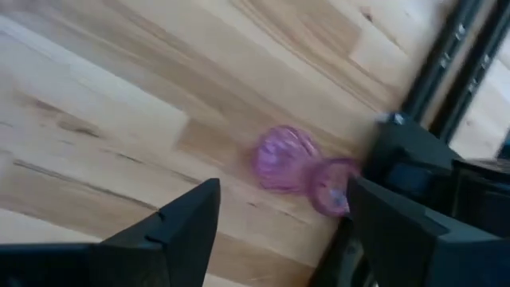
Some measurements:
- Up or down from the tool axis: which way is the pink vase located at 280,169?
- down
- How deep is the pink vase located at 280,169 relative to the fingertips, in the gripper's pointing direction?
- 14.5cm
